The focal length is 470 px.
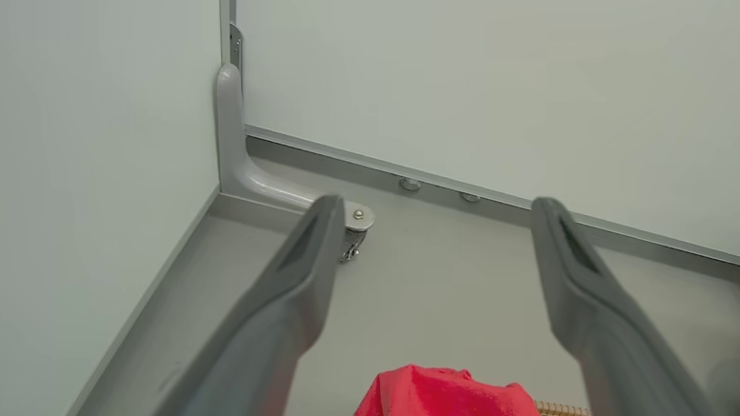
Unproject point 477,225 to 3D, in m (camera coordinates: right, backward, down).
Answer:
(0.186, -0.784, 0.029)

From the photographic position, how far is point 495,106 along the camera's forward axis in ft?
2.050

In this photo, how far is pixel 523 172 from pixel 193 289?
0.489 metres

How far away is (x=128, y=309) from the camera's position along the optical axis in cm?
47.9

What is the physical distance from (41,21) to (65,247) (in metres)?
0.161

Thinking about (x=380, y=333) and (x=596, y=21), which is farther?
(x=380, y=333)

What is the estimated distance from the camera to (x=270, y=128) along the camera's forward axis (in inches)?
28.36

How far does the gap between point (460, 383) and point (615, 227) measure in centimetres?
51.0

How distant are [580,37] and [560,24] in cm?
3.2

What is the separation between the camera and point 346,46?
0.604 m

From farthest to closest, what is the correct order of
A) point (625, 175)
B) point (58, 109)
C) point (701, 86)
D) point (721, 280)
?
point (721, 280) → point (625, 175) → point (701, 86) → point (58, 109)

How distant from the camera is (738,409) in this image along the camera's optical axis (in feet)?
1.992

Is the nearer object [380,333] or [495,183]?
[380,333]

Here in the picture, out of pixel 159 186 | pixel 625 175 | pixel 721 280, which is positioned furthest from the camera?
pixel 721 280

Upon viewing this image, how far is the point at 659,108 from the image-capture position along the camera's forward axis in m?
0.581

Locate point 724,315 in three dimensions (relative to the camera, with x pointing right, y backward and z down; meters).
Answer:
(0.605, -0.730, 0.186)

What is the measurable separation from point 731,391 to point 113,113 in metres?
0.845

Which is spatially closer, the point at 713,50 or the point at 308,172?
the point at 713,50

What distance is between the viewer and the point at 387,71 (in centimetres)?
62.0

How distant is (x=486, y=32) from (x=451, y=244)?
333 mm

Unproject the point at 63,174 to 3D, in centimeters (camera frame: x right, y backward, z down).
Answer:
(-20.4, -33.0, -2.3)

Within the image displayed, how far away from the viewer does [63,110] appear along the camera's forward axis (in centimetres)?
30.9

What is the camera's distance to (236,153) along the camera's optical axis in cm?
59.7
